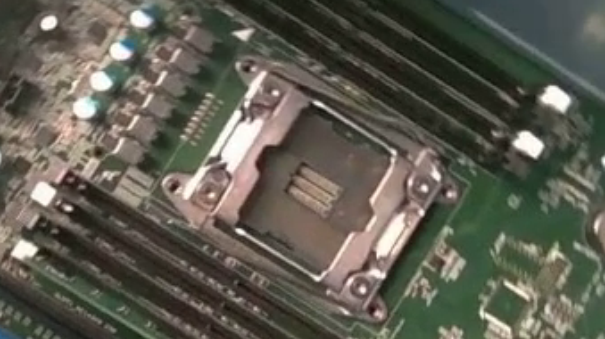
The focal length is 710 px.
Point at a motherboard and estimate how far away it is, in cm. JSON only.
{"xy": [234, 181], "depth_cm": 27.4}
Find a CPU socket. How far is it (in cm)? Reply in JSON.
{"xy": [325, 197], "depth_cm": 28.3}
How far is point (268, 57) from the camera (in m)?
0.283
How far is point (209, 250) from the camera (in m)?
0.281
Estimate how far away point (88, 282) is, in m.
0.280
